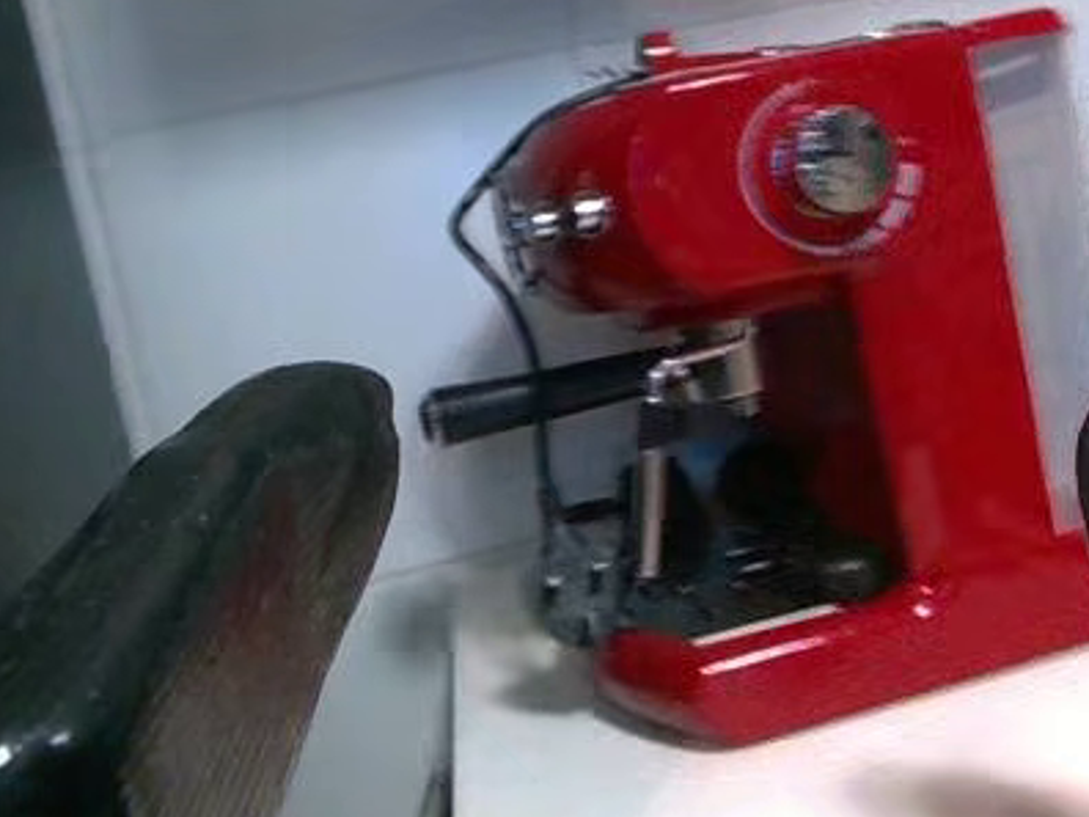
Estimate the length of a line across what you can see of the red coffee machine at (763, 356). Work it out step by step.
Actual span ≈ 26.9 cm
Edges: (744, 52), (788, 730)
Span in the image = √((788 − 744)² + (730 − 52)²) = 679 px
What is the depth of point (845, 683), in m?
0.449
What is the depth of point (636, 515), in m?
0.500
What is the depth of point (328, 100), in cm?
63.7
